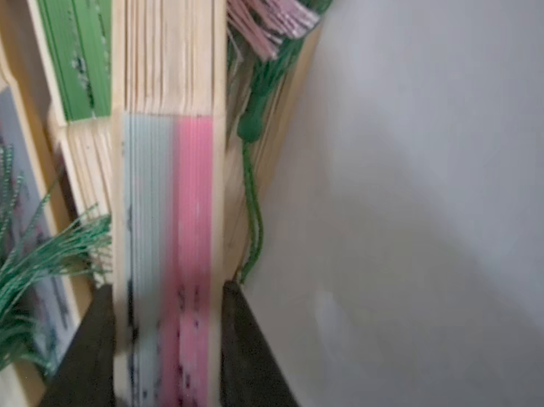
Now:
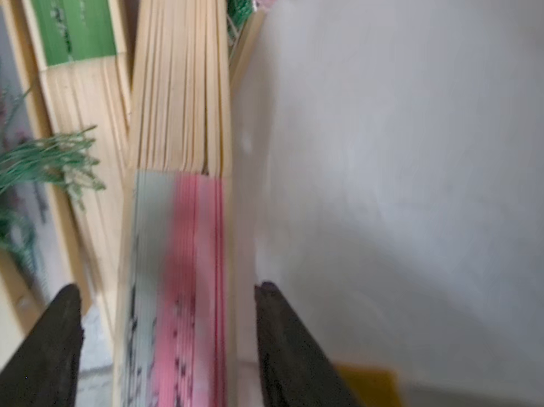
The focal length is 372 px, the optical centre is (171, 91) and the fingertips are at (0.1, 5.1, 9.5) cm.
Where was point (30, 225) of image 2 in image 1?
[51, 330]
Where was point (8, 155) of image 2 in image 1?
[26, 250]
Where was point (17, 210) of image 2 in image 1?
[38, 315]
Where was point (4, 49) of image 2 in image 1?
[15, 134]
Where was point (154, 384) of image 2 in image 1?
out of view
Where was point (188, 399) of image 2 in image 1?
out of view
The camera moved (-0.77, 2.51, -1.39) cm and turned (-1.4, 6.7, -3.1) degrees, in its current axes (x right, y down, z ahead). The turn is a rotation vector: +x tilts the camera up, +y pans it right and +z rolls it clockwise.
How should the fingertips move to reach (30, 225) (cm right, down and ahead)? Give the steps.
Same point in image 1: (51, 330)
Lens distortion: small
With the camera's turn undone = (51, 330) rotated by (1.4, -6.7, 3.1) degrees = (-10, 320)
Disparity in y = 320 - 225 = 95 px
Pixels from centre = 320 - 91 = 229 px
Depth = (focal length * move down - pixels from centre * move ahead) / disparity = (372 * 2.51 - 229 * (-1.39)) / 95 = (933.72 - (-318.31)) / 95 = 1252.03 / 95 = 13.2 cm
Right of the camera: about -5.0 cm
Down from the camera: about 4.4 cm
From the fingertips = (right, down, depth) - fingertips = (-5.0, 4.4, 13.2) - (0.1, 5.1, 9.5) = (-5.1, -0.7, 3.7) cm
Between the fingers? no
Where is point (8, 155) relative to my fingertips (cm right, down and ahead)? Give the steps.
Same point in image 1: (26, 250)
Lens distortion: small
With the camera's turn undone = (26, 250) rotated by (1.4, -6.7, 3.1) degrees = (-34, 238)
Disparity in y = 238 - 155 = 83 px
Pixels from centre = 238 - 91 = 147 px
Depth = (focal length * move down - pixels from centre * move ahead) / disparity = (372 * 2.51 - 147 * (-1.39)) / 83 = (933.72 - (-204.33)) / 83 = 1138.05 / 83 = 13.7 cm
Right of the camera: about -6.0 cm
Down from the camera: about 2.2 cm
From the fingertips = (right, down, depth) - fingertips = (-6.0, 2.2, 13.7) - (0.1, 5.1, 9.5) = (-6.1, -2.9, 4.2) cm
Between the fingers? no
